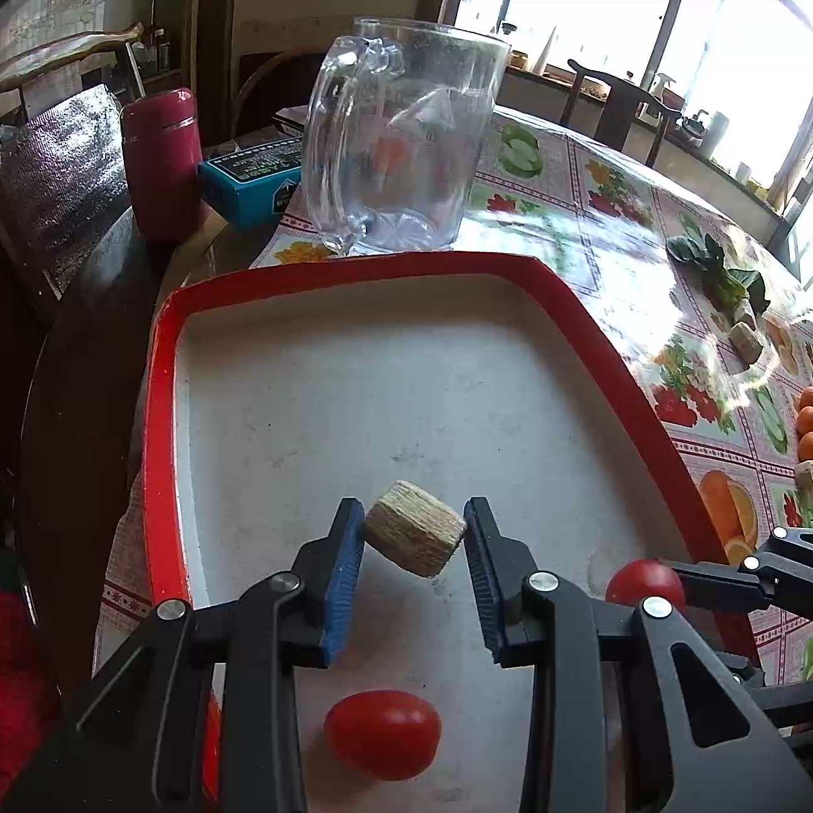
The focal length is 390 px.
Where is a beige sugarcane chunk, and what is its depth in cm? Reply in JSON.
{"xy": [408, 526], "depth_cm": 10.6}
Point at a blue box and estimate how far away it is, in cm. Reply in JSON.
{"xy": [249, 184], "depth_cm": 21.0}
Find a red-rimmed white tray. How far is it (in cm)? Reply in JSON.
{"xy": [301, 388], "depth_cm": 16.4}
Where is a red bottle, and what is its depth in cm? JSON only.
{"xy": [162, 151], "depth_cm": 19.8}
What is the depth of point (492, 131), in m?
0.320
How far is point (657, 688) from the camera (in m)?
0.043
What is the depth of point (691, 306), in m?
0.286
